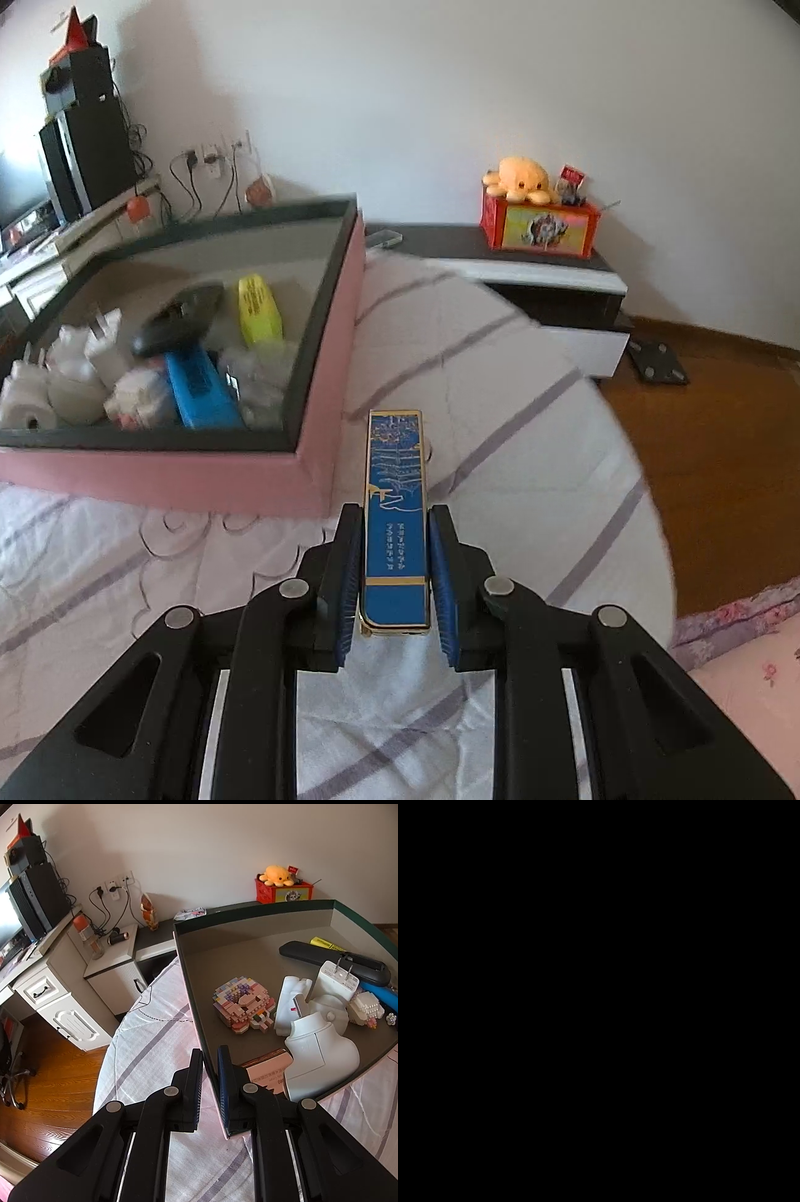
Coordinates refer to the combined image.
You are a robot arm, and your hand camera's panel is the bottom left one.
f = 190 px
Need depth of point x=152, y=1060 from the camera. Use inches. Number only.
6.8
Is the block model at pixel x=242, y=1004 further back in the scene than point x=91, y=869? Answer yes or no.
no
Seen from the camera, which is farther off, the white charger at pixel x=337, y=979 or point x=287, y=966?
point x=287, y=966
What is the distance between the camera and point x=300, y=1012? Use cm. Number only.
11.7
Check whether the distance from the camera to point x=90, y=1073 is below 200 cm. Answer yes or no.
yes
